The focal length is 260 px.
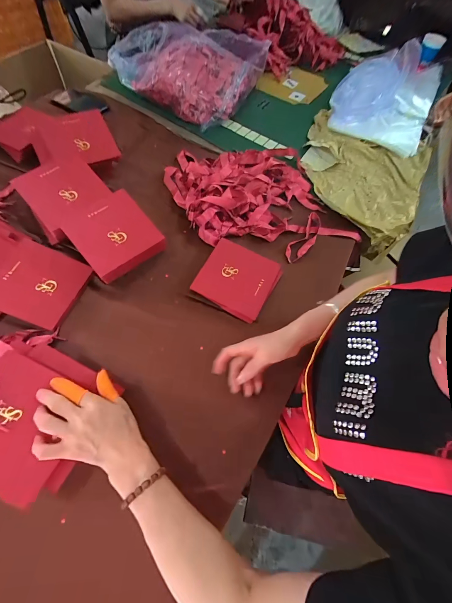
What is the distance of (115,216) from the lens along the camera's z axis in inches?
20.16

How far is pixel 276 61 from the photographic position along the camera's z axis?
0.958 m

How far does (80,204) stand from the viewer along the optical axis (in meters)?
0.527

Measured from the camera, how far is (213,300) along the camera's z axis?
1.659 ft

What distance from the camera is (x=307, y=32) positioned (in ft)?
3.197

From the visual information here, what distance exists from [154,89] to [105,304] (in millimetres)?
663

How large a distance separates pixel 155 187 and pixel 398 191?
0.635 meters

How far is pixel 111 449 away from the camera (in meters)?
0.314

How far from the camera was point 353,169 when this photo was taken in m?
0.724

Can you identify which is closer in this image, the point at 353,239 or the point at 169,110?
the point at 353,239

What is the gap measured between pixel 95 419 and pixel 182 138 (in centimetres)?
76.1

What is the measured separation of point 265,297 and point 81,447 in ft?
1.210

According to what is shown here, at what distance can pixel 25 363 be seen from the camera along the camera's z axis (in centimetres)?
36.0

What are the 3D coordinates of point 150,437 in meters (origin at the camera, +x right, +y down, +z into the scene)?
(-0.120, 0.217, 0.417)

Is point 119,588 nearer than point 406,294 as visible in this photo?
No

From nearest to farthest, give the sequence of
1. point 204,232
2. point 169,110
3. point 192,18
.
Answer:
point 204,232 → point 169,110 → point 192,18

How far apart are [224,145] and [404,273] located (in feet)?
2.043

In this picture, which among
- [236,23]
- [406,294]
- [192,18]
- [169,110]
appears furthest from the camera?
[236,23]

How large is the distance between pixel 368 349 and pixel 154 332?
1.132 feet

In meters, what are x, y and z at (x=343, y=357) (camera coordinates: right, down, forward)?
(0.128, 0.062, 0.287)

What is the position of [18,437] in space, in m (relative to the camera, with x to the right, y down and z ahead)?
(-0.260, 0.172, 0.331)

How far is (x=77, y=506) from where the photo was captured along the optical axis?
63.2cm
